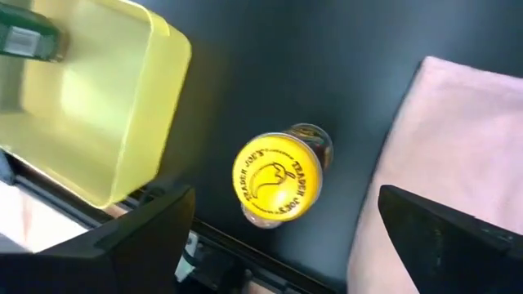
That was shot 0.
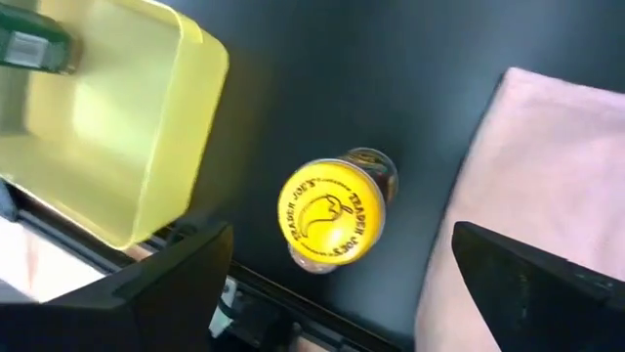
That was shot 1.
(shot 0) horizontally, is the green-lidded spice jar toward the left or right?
left
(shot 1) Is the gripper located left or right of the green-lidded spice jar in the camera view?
right
